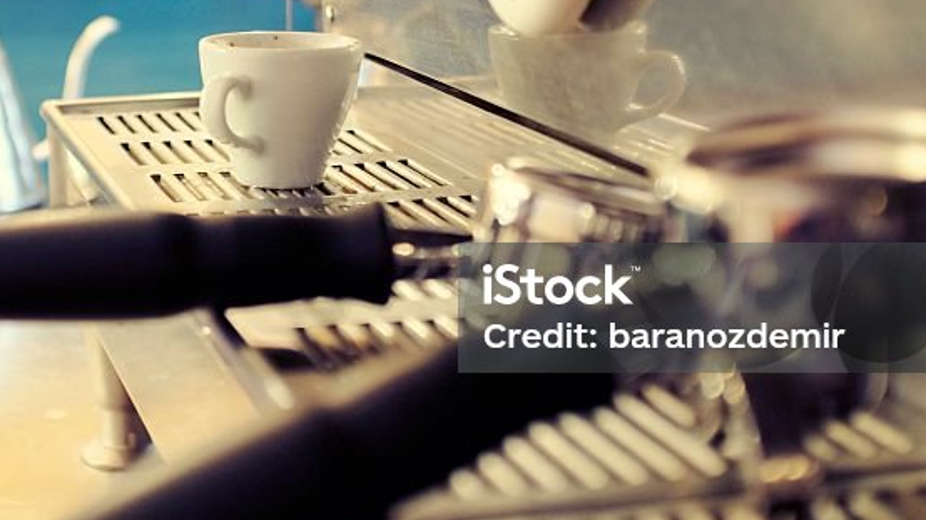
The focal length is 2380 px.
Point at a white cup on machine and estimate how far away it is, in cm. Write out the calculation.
Location: (278, 102)
Edges: (258, 184), (296, 32)
Size in the image = √((296 - 258)² + (184 - 32)²) = 157 px
True size ≈ 5.9 cm
Depth = focal length × true size / size in the image = 2380 × 5.9 / 157 = 89.4 cm
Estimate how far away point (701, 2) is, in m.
0.733
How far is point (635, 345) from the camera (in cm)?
62.7
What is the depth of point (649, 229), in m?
0.602
